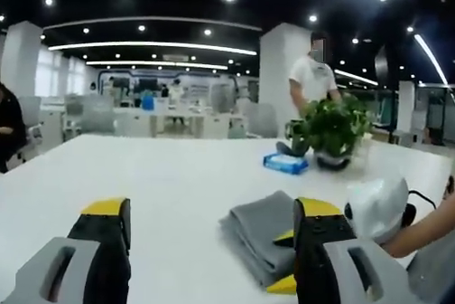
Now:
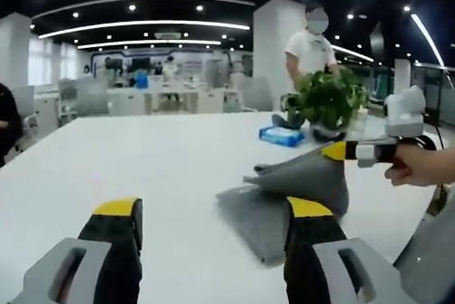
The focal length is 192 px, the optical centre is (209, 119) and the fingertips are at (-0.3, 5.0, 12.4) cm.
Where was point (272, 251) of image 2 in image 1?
[271, 272]
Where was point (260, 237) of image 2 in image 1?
[261, 258]
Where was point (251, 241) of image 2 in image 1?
[251, 264]
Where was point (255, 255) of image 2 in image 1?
[254, 278]
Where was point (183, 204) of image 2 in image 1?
[185, 227]
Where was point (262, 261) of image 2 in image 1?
[260, 284]
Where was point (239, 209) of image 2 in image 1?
[241, 234]
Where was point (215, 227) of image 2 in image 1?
[216, 251]
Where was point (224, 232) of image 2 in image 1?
[225, 256]
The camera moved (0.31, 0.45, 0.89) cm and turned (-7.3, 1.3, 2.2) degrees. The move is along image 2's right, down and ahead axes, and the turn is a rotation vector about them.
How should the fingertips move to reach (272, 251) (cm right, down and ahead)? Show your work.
Same point in image 1: (271, 272)
Lens distortion: too large to triangulate
Depth by eye ≈ 22.2 cm
Right of the camera ≈ 9.2 cm
Down from the camera ≈ 19.5 cm
From the fingertips = (right, down, depth) - fingertips = (9.2, 19.5, 22.2) - (-0.3, 5.0, 12.4) = (9.5, 14.5, 9.8) cm
Is that point where the fingertips would close? no
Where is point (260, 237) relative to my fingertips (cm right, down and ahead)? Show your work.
Same point in image 1: (261, 258)
Lens distortion: too large to triangulate
Depth by eye ≈ 25.5 cm
Right of the camera ≈ 8.0 cm
Down from the camera ≈ 18.7 cm
From the fingertips = (right, down, depth) - fingertips = (8.0, 18.7, 25.5) - (-0.3, 5.0, 12.4) = (8.3, 13.7, 13.1) cm
Is that point where the fingertips would close? no
